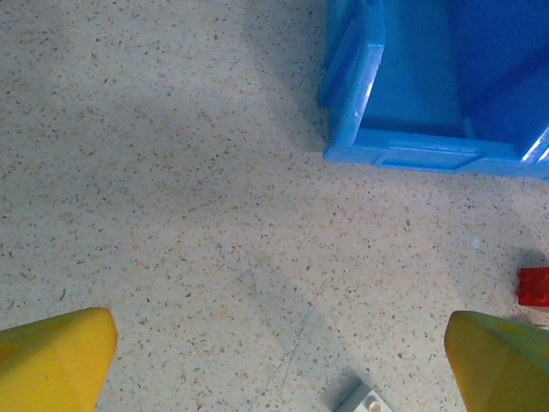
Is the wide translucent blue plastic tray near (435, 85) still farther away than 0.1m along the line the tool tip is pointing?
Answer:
yes
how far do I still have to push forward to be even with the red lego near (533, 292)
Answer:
I'd say 0.14m.
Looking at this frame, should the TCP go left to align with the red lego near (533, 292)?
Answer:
no
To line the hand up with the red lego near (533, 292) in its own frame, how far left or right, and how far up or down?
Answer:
To center the red lego near (533, 292) on the tool axis, the gripper moves 0.20m to the right and 0.11m down.
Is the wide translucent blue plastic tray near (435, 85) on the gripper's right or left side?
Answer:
Confirmed: right.
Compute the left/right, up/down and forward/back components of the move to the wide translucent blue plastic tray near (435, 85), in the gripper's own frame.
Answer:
You'd move 0.15m to the right, 0.03m up and 0.27m forward.
